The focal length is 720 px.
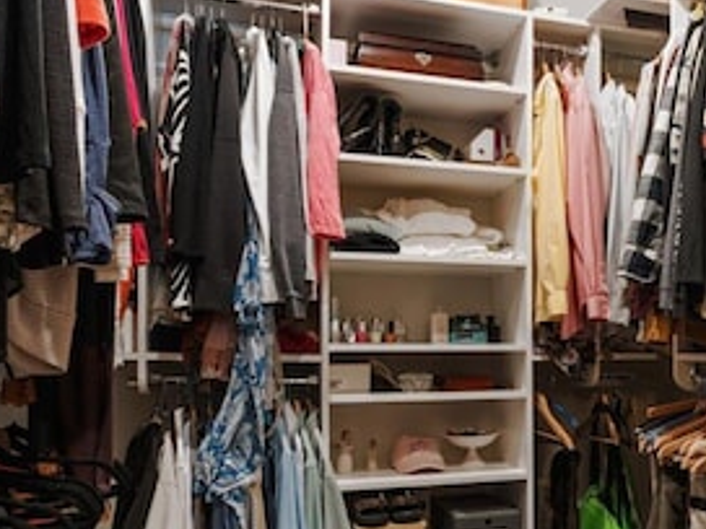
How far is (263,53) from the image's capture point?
6.98ft

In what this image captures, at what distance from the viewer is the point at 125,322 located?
201cm

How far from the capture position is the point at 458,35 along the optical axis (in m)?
2.57

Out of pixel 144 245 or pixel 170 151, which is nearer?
pixel 144 245

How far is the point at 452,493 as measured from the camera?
7.70 ft

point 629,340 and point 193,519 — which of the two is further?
point 629,340

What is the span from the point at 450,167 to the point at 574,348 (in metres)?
0.71

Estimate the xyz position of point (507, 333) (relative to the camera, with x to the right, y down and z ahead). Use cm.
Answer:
(51, 23, 235)

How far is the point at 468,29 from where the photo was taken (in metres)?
2.52

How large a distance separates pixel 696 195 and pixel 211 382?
1.38 meters

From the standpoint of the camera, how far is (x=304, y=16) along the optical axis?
2.44 m

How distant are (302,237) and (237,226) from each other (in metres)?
0.16

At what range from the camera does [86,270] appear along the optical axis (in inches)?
58.3

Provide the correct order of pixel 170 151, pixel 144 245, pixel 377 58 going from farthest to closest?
1. pixel 377 58
2. pixel 170 151
3. pixel 144 245

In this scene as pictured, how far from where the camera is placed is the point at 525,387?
222 cm

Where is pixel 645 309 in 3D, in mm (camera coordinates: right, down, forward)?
(829, 123, 1948)

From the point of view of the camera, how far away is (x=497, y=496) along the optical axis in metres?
2.28

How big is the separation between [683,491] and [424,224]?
3.82ft

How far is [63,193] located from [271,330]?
103 cm

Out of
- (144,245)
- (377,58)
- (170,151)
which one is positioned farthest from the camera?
(377,58)

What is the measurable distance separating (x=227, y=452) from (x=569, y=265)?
1.14 m

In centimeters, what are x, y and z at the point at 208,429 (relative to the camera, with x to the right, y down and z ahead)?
(-37, 44, 199)

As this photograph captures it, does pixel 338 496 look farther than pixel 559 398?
No
